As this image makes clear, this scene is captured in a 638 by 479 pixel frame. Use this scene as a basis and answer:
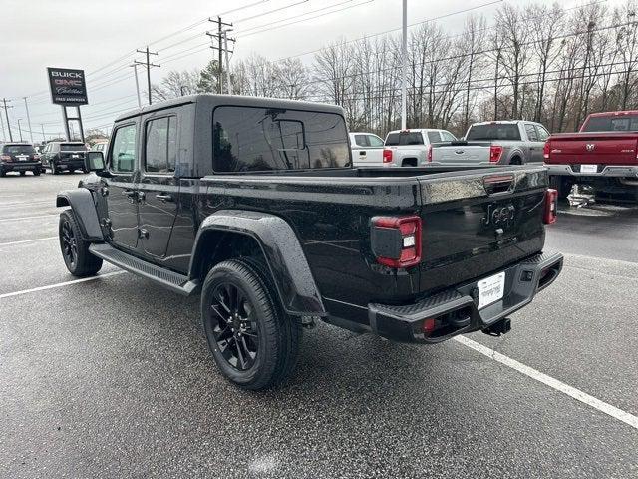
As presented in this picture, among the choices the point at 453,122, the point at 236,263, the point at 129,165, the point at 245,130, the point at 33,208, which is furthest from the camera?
the point at 453,122

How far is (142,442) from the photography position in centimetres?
229

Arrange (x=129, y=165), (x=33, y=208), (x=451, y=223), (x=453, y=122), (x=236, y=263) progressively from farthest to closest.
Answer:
(x=453, y=122)
(x=33, y=208)
(x=129, y=165)
(x=236, y=263)
(x=451, y=223)

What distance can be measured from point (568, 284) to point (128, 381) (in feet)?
14.5

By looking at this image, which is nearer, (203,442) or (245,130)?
(203,442)

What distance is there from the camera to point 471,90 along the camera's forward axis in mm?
34969

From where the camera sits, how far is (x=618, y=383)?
2.72 metres

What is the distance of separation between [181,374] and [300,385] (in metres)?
0.86

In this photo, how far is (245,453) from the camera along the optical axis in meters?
2.19

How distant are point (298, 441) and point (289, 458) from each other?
13 centimetres

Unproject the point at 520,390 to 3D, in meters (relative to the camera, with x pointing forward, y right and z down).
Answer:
(2.68, 1.27, 0.95)

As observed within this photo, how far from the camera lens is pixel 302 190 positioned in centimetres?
235

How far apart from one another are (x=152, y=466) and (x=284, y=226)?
1.39 m

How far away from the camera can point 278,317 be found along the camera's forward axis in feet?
8.30

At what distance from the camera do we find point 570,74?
98.4 ft

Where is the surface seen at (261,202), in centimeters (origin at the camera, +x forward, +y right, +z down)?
(259, -35, -23)

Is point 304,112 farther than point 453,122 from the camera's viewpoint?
No

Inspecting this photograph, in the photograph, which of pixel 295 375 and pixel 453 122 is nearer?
pixel 295 375

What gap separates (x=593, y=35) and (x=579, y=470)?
112ft

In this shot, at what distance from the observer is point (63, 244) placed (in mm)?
5516

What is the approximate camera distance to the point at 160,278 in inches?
137

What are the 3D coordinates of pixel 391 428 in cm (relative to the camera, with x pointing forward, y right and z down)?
(237, 40, 105)

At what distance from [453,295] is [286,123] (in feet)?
6.77
